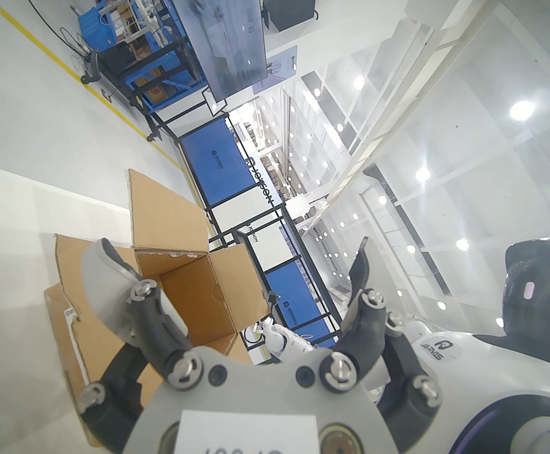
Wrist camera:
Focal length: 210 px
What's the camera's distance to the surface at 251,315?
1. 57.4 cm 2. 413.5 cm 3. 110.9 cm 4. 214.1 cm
1. 57.4 cm
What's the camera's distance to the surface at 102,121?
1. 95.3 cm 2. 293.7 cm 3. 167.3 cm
3. 167.3 cm
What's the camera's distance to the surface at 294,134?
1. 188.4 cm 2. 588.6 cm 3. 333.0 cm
2. 588.6 cm
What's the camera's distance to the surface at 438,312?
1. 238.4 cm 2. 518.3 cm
2. 518.3 cm
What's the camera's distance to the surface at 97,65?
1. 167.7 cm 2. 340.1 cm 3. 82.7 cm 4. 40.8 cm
1. 167.7 cm
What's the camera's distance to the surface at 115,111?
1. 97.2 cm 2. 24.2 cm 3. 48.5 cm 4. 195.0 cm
4. 195.0 cm
